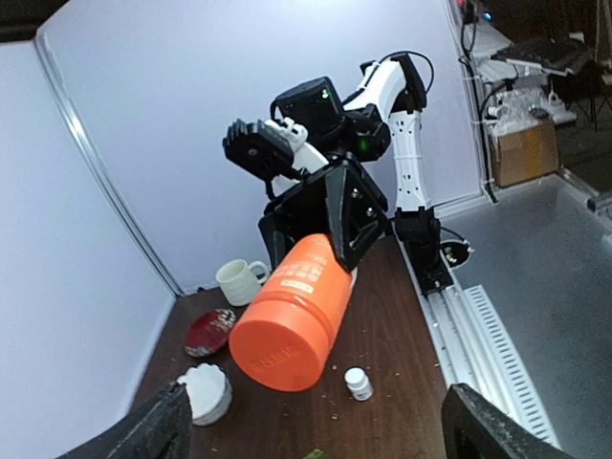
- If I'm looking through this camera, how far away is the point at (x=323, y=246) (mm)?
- Roughly 216 millimeters
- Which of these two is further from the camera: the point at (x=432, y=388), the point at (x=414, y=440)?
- The point at (x=432, y=388)
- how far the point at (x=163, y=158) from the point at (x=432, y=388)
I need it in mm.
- Roughly 829 millimeters
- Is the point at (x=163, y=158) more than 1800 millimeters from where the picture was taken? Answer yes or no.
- No
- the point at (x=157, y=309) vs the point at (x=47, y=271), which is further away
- The point at (x=157, y=309)
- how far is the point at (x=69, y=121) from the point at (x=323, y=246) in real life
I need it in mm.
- Roughly 928 millimeters
